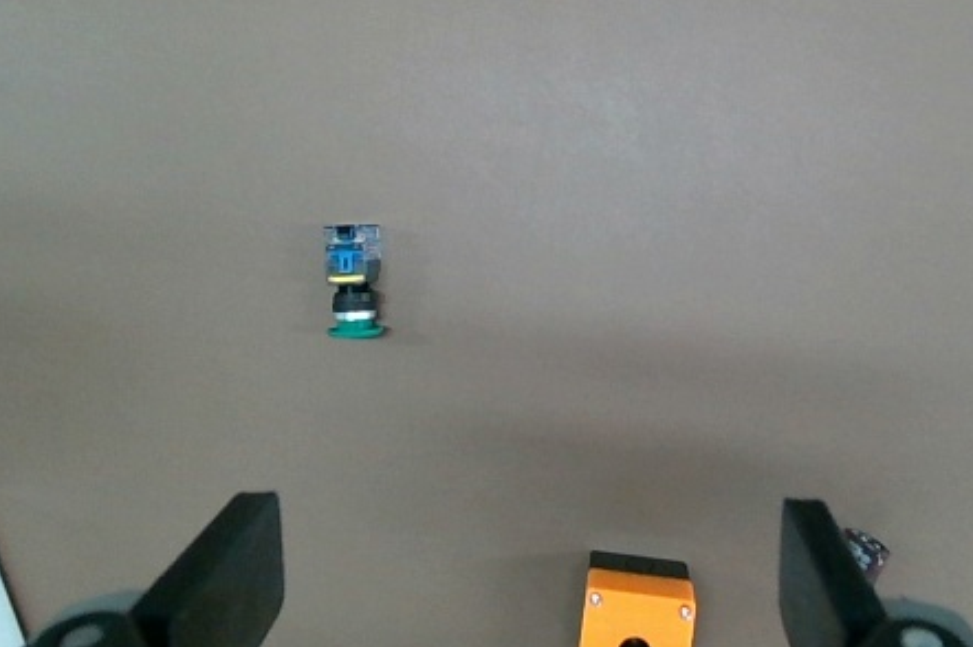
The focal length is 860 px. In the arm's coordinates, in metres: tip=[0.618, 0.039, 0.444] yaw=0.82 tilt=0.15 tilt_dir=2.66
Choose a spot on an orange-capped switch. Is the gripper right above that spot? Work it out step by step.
Orange-capped switch: pixel (641, 604)
Where the gripper would land: (600, 308)
Gap right in the picture ≈ 0.025 m
Gap up in the picture ≈ -0.188 m
Picture right, in the arm's axes = (cos(yaw), sin(yaw)) = (cos(0.82), sin(0.82)) = (0.682, 0.731)
Picture up, in the arm's axes = (-sin(yaw), cos(yaw)) = (-0.731, 0.682)
Move = gap right × picture right + gap up × picture up = 0.025 × (0.682, 0.731) + (-0.188) × (-0.731, 0.682) = (0.154, -0.110) m
Target = tip + move = (0.618, 0.039) + (0.154, -0.110) = (0.772, -0.071) m
Length of the move = √(0.154² + (-0.110)²) = 0.189 m
Lined up (within 0.02 m)? 0.189 ≥ 0.02, so no
